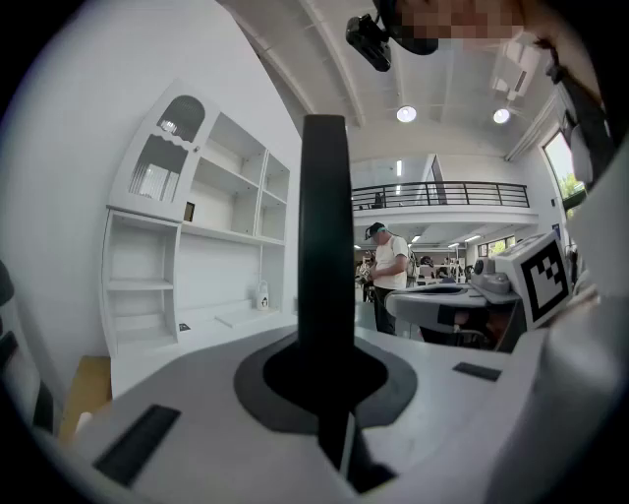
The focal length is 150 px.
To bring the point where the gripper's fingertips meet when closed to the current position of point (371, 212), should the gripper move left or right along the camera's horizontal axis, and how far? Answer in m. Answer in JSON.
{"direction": "right", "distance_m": 1.592}

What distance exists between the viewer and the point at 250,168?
904mm

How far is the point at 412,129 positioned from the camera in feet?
11.71

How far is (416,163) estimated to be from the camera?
437.7 cm

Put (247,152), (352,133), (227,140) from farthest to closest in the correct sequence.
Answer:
(352,133), (247,152), (227,140)

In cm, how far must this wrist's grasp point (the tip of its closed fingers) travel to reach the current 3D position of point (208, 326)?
88.1

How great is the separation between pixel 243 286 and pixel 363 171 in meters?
5.93

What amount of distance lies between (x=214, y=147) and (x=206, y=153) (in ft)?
0.25

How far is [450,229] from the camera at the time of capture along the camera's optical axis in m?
3.62

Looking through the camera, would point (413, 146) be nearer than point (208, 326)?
No

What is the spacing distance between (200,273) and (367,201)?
523.4 centimetres

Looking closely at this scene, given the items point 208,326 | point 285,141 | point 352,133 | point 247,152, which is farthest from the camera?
point 352,133

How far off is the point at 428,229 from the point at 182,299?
5.47 meters

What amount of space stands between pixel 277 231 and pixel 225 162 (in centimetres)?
62.1

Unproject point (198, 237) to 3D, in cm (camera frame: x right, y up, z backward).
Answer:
(-69.5, 8.3, -73.5)

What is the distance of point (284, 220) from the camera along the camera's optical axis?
1.08 metres

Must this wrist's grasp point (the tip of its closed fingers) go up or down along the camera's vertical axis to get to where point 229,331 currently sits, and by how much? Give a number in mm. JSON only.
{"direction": "down", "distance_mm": 357}

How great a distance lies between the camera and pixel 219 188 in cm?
80.6

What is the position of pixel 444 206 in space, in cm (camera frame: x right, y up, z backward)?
(335.7, 119.6, -308.2)

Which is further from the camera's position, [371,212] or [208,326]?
[371,212]

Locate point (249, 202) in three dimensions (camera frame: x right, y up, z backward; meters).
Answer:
(-0.422, 0.311, -0.860)

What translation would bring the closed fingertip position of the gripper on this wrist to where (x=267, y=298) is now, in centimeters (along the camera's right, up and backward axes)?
(-36.4, -29.1, -92.3)

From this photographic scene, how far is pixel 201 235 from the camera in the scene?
75.4 cm

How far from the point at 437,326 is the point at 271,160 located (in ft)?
4.02

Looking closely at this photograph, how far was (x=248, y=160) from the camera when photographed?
36.65 inches

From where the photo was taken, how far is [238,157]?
912mm

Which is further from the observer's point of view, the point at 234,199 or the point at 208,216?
the point at 234,199
